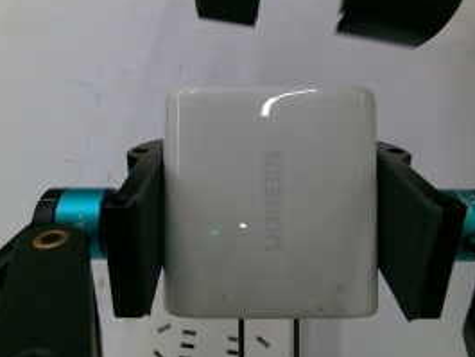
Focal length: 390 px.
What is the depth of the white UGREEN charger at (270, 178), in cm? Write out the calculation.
Actual size: about 4.3 cm
Edges: (270, 88), (270, 316)
Size in the image = 316 - 88 = 228 px
Depth = focal length * actual size / size in the image = 390 * 4.3 / 228 = 7.4 cm
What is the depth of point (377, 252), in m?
0.08
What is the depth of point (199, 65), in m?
0.32
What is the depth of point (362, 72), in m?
0.29
